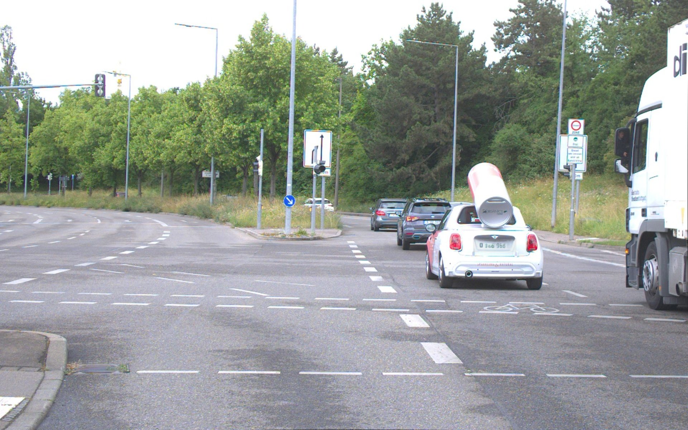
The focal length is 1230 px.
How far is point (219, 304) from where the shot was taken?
16.7 m

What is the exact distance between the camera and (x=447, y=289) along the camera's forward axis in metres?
20.4

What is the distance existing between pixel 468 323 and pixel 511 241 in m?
5.33

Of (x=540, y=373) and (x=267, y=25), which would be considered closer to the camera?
(x=540, y=373)

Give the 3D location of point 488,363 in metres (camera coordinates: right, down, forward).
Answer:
(1.33, 1.38, 11.17)

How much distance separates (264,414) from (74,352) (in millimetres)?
3053

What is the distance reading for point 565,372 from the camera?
10567mm

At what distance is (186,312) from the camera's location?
15392 millimetres

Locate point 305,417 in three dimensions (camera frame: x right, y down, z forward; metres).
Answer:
(-0.25, 1.41, 8.43)

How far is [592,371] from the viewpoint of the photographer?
10619mm

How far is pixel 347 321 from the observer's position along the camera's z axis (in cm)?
1470

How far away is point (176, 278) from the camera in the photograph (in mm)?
21985

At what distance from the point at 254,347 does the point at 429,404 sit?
3.37 metres

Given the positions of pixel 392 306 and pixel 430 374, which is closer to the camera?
pixel 430 374

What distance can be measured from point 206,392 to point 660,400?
11.3 feet

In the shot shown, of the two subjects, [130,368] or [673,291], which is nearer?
[130,368]

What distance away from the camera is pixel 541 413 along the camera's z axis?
8.61 m

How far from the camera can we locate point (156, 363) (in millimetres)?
10736

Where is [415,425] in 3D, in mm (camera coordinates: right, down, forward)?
(485, 1404, 8079)

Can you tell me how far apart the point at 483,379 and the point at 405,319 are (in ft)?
16.0

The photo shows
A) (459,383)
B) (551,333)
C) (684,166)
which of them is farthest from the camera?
(684,166)

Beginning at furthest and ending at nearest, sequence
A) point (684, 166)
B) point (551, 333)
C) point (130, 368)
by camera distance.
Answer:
point (684, 166), point (551, 333), point (130, 368)

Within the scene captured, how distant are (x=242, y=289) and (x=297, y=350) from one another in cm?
796
